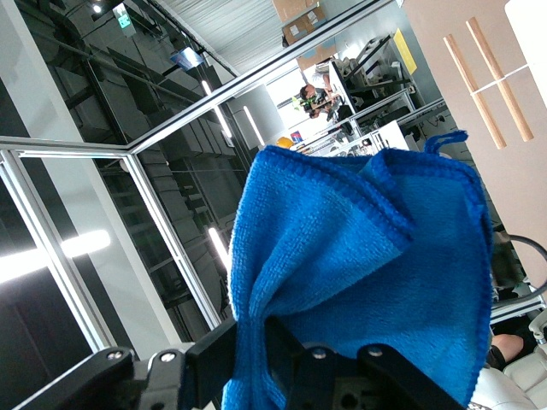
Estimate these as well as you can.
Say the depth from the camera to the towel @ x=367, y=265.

0.125 meters.

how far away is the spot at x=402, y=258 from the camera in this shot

0.136 meters.

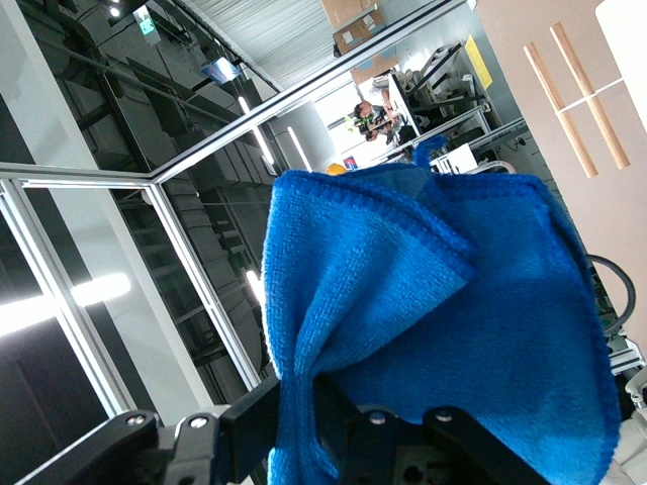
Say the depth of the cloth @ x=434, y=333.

0.136 meters.

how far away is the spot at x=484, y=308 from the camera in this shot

0.135 meters.

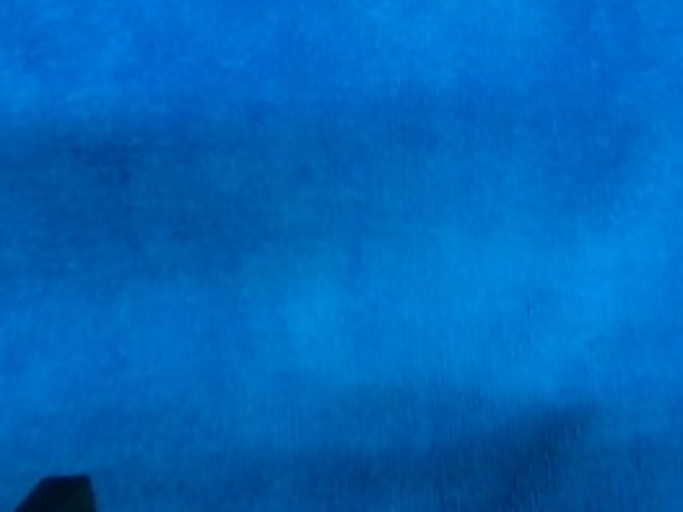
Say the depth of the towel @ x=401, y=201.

0.186 meters.

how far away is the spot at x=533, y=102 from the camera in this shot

0.180 meters.

